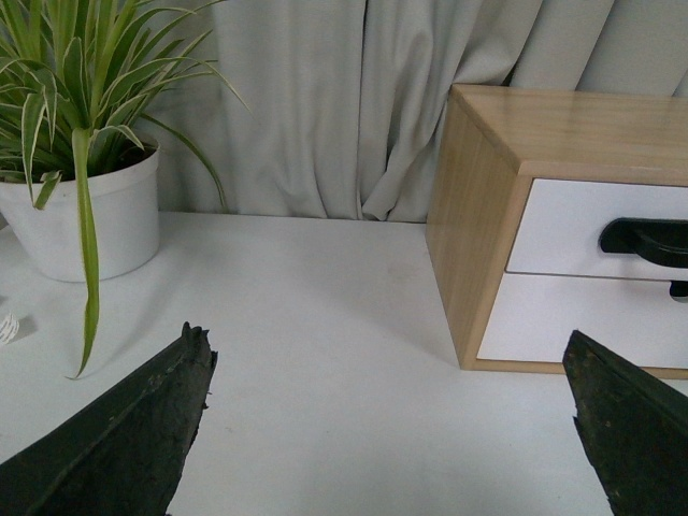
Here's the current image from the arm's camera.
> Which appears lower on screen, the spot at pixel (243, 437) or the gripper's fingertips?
The spot at pixel (243, 437)
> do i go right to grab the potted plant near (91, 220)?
Nope
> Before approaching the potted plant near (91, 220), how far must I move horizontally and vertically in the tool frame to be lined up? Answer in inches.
8.7 in to the left, 3.1 in down
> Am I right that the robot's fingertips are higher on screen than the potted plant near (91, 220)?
Nope
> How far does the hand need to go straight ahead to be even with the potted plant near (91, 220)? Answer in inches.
10.0 in
